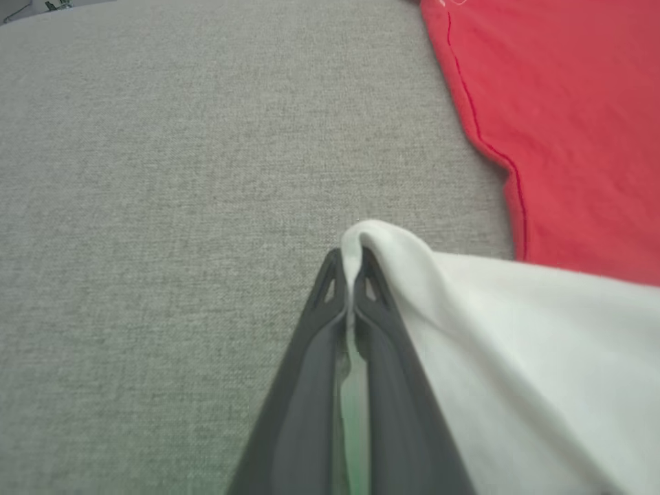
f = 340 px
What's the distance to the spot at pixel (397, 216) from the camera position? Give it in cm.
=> Somewhere near 12.7 cm.
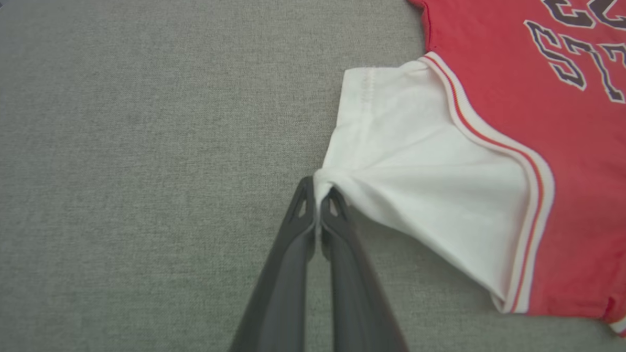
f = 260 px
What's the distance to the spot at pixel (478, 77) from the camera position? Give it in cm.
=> Somewhere near 16.6 cm.
